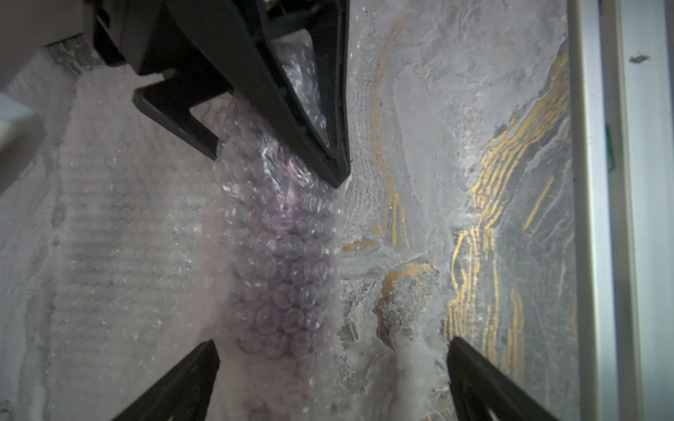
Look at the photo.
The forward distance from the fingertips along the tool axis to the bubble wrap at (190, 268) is 7.3 centimeters.
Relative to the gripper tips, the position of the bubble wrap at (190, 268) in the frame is higher.
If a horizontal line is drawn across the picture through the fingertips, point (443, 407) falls below it.
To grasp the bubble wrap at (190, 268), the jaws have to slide left.
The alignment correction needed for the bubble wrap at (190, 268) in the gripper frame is 10.1 centimeters to the left and 2.0 centimeters down.
